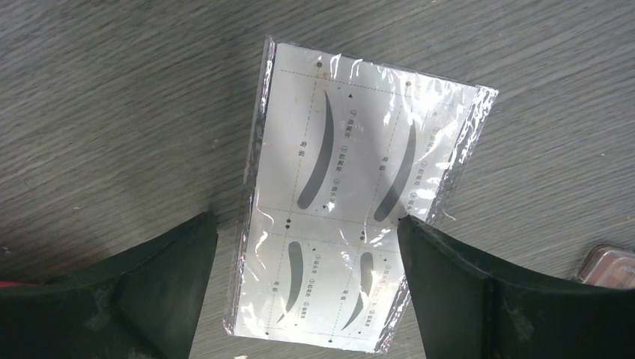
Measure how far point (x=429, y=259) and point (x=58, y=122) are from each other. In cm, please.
I'd say 15.5 cm.

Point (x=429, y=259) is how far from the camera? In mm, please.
Point (x=429, y=259) sits about 112 mm away.

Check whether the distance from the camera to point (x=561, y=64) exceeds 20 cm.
no

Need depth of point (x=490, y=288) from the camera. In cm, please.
Estimated at 7.4 cm.

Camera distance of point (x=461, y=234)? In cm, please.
Roughly 15.9 cm from the viewpoint.

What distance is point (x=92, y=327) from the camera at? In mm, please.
Estimated at 65 mm.

